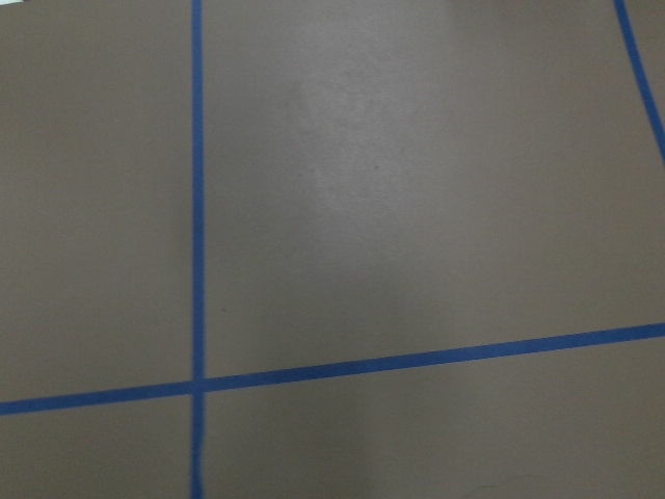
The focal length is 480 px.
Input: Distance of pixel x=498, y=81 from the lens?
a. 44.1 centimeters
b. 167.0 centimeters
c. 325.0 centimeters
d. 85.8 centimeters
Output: a. 44.1 centimeters
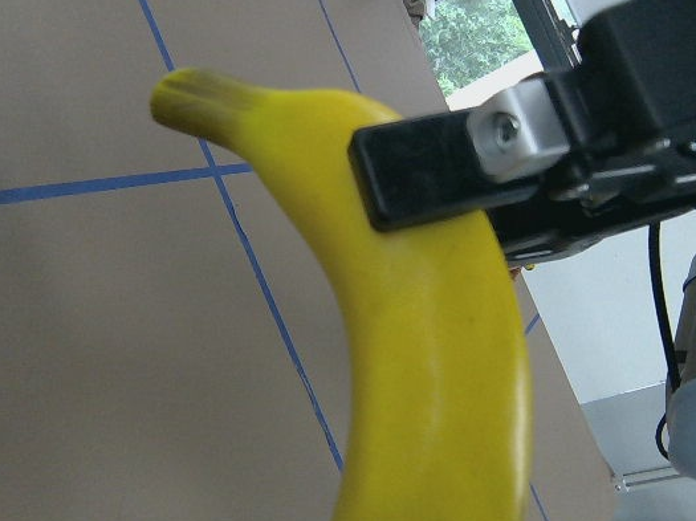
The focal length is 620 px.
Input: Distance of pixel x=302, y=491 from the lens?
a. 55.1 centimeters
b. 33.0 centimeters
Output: a. 55.1 centimeters
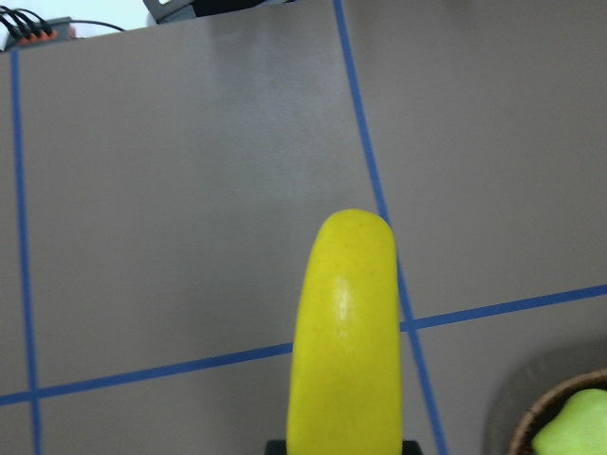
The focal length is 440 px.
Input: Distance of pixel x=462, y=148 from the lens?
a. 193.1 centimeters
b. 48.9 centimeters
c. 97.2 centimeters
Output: b. 48.9 centimeters
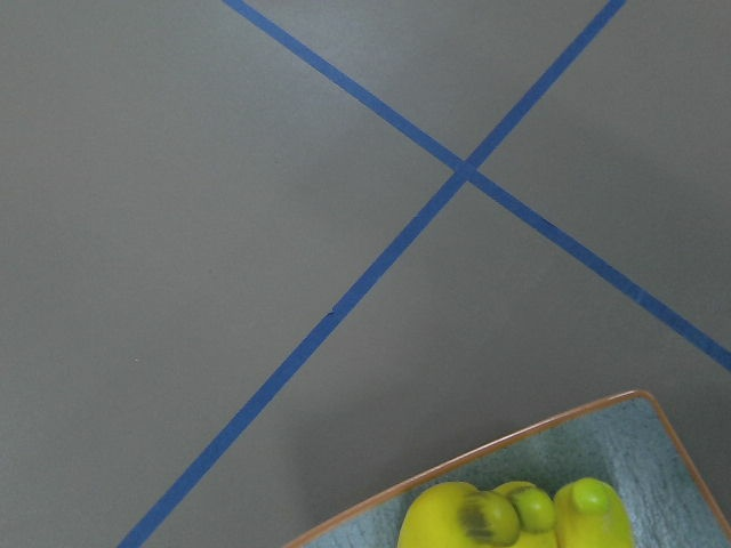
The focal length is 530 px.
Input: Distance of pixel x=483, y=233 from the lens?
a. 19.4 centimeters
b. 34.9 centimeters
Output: b. 34.9 centimeters
